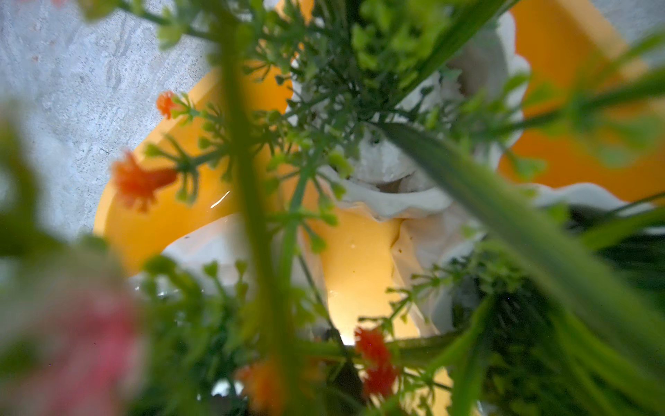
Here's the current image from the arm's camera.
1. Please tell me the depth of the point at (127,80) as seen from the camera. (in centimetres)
I'd say 18.5 centimetres.
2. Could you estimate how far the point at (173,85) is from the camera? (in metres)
Roughly 0.179 metres.
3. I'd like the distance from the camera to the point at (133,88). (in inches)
It's roughly 7.3 inches from the lens.
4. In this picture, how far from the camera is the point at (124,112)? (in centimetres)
About 18.6 centimetres.
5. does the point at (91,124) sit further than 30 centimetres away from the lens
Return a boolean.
False
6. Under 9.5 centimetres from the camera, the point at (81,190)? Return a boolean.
False
